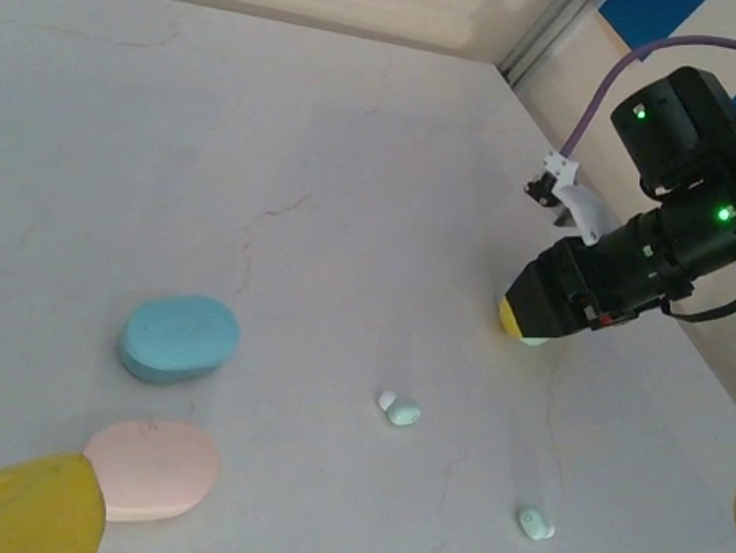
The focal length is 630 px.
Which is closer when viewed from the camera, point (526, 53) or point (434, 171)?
point (434, 171)

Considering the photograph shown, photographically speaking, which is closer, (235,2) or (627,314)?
(627,314)

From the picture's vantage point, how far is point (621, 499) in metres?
0.470

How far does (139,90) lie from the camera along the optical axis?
45.1cm

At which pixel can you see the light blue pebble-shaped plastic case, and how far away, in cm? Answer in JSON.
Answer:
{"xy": [179, 338], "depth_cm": 32.9}

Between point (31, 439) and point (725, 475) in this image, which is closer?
point (31, 439)

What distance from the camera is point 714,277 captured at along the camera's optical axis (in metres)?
0.716

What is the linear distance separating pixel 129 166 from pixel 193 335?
0.139 m

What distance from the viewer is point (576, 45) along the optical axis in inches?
32.19

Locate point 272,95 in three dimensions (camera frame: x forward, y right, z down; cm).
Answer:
(52.9, -8.0, -15.2)

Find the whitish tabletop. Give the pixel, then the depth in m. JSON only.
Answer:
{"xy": [296, 155], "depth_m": 0.501}

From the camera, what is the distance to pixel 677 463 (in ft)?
1.742

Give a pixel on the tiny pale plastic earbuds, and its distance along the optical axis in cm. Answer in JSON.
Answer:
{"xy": [402, 410], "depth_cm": 39.5}

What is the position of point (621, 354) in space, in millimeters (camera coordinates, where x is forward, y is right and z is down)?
(584, 239, 73)

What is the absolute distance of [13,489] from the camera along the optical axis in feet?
0.267

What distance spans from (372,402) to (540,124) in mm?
594

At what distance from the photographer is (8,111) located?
1.263ft

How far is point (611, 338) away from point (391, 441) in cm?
29.7

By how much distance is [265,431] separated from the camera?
0.353m

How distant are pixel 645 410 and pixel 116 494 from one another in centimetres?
44.9
